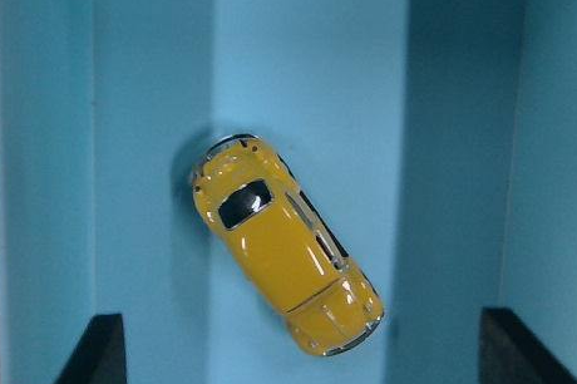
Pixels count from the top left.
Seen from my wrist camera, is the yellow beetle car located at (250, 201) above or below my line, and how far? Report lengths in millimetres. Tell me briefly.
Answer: About 6mm up.
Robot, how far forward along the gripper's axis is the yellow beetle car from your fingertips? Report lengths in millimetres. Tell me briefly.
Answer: The yellow beetle car: 109mm.
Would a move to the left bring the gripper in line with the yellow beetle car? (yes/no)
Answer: Yes.
